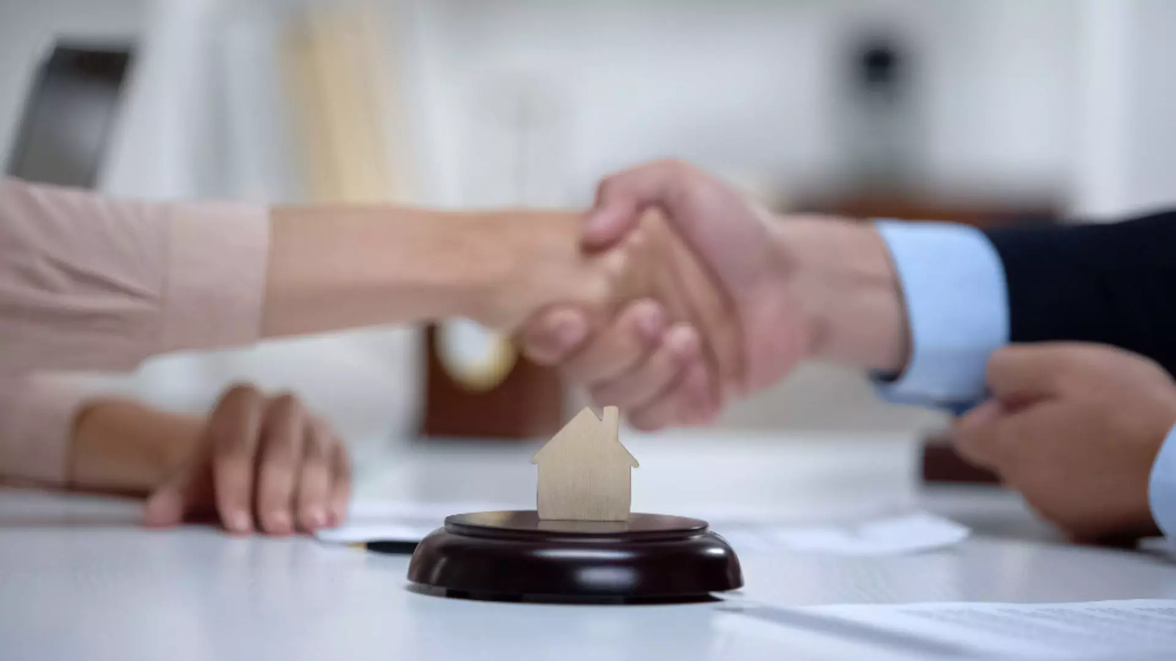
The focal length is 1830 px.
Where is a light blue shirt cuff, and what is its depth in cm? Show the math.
Position in the image: (946, 312)
Endpoints: (941, 223), (948, 406)
Apparent size = √((948 - 941)² + (406 - 223)²) = 183 px
True size ≈ 9.0 cm
Distance from the camera = focal length · true size / apparent size = 1830 · 9.0 / 183 = 90.0 cm
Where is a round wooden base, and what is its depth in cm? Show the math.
Position in the image: (575, 559)
Endpoints: (413, 554), (737, 561)
Apparent size = √((737 - 413)² + (561 - 554)²) = 324 px
True size ≈ 9.7 cm
Distance from the camera = focal length · true size / apparent size = 1830 · 9.7 / 324 = 54.8 cm
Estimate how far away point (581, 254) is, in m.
0.96
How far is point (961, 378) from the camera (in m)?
0.90
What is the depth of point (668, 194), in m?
0.96
